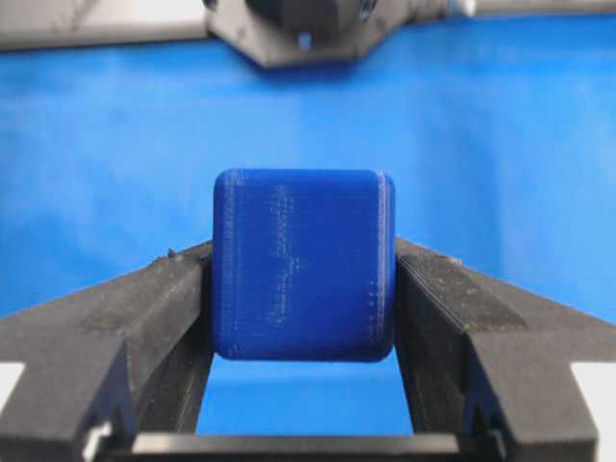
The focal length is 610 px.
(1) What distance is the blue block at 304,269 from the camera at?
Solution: Approximately 13.0 centimeters.
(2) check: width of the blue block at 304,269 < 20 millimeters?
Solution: No.
